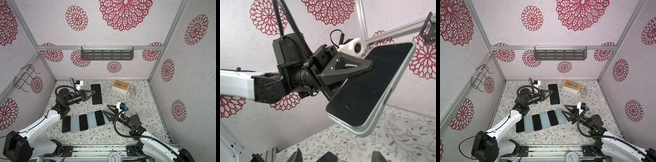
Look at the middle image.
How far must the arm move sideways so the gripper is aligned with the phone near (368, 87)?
Estimate: 42 millimetres to the right.
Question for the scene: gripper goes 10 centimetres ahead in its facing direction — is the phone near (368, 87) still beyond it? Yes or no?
no
